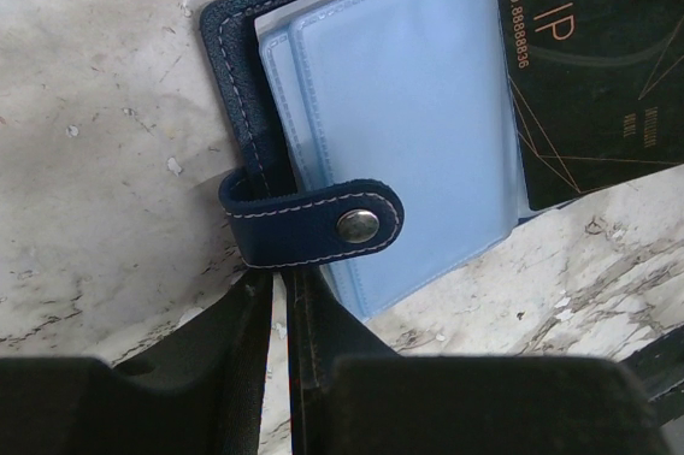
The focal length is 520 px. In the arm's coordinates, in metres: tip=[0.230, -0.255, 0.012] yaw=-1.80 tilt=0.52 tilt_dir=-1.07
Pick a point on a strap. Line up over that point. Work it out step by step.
Strap: pixel (308, 230)
Where the gripper would land: (276, 261)
Offset right in the picture ≈ -0.001 m
Offset up in the picture ≈ 0.026 m
Picture right, in the arm's axes = (cos(yaw), sin(yaw)) = (cos(-1.80), sin(-1.80)) = (-0.227, -0.974)
Picture up, in the arm's axes = (-sin(yaw), cos(yaw)) = (0.974, -0.227)
Move = offset right × picture right + offset up × picture up = -0.001 × (-0.227, -0.974) + 0.026 × (0.974, -0.227) = (0.026, -0.005) m
Goal = tip + move = (0.230, -0.255) + (0.026, -0.005) = (0.256, -0.260) m
Length of the move = √(0.026² + (-0.005)²) = 0.026 m
Lined up before moving (within 0.02 m)? 0.026 ≥ 0.02, so no
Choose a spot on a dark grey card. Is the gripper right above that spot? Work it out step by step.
Dark grey card: pixel (609, 64)
Where the gripper would land: (276, 261)
Offset right in the picture ≈ 0.090 m
Offset up in the picture ≈ 0.053 m
Picture right, in the arm's axes = (cos(yaw), sin(yaw)) = (cos(-1.80), sin(-1.80)) = (-0.227, -0.974)
Picture up, in the arm's axes = (-sin(yaw), cos(yaw)) = (0.974, -0.227)
Move = offset right × picture right + offset up × picture up = 0.090 × (-0.227, -0.974) + 0.053 × (0.974, -0.227) = (0.031, -0.100) m
Goal = tip + move = (0.230, -0.255) + (0.031, -0.100) = (0.261, -0.355) m
Length of the move = √(0.031² + (-0.100)²) = 0.105 m
Lined up (within 0.02 m)? 0.105 ≥ 0.02, so no
